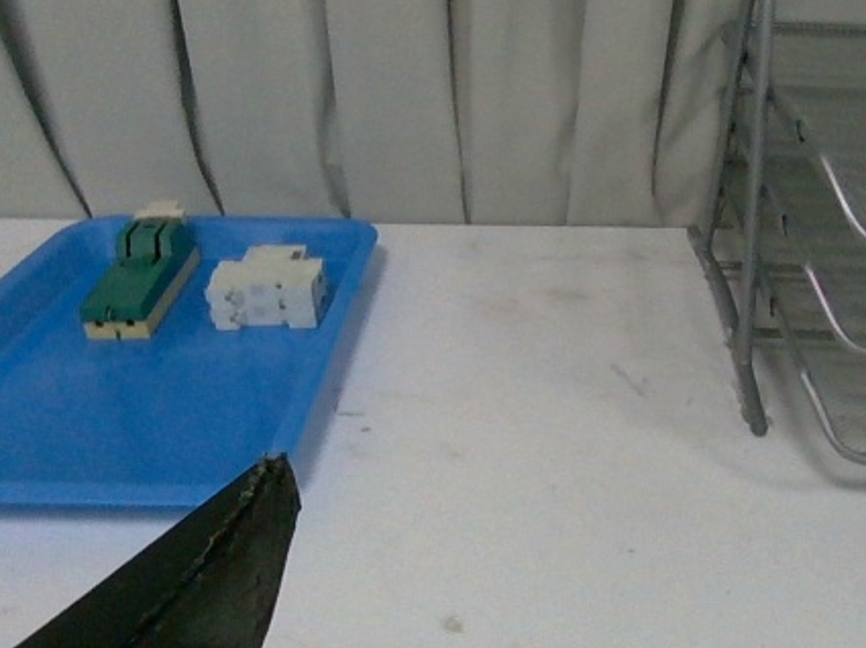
Operator: Do you know how wide the green-and-cream component near (137, 278) is (cm)? Just the number.
Robot: 5.7
Operator: Grasp planning: width of the white block near (269, 292) (cm)? Just the number.
Robot: 8.4
Operator: How far is the green-and-cream component near (137, 278) located from the white block near (269, 292) (cm)? Just the number.
Robot: 11.0
Operator: how far away is the blue tray near (11, 406) from the camera in this shot
Use cm. Just the number.
Robot: 52.5
